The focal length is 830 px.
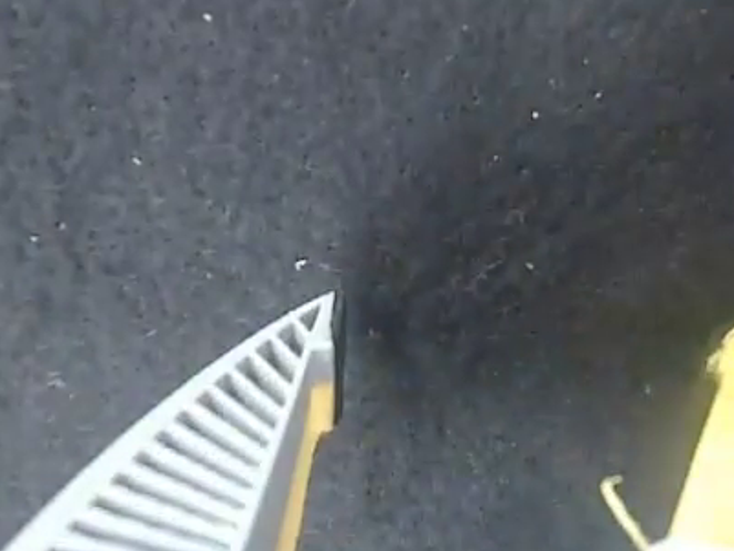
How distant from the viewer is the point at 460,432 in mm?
137

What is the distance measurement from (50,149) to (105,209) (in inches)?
0.49

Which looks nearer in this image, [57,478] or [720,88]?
[720,88]

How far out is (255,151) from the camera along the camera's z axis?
0.425 ft

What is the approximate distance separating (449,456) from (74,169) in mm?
76

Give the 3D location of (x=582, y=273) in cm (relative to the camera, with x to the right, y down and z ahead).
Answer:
(3.4, 0.0, 12.7)

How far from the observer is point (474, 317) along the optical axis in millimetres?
132

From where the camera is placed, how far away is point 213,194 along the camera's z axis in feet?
0.43

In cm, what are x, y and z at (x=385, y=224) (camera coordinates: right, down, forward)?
(0.3, -0.8, 13.0)

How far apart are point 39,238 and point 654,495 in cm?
10.7

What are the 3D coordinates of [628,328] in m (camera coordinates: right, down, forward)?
(0.041, 0.008, 0.129)

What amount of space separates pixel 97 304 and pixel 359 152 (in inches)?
1.97

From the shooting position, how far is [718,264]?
4.89 inches

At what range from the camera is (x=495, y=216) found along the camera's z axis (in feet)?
0.42

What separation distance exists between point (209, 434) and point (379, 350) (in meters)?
0.04

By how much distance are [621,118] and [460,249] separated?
3.2cm

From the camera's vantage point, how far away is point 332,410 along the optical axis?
0.12m

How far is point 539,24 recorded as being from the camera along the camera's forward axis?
0.388 feet

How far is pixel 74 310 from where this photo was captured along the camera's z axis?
0.462ft

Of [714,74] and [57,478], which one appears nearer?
[714,74]
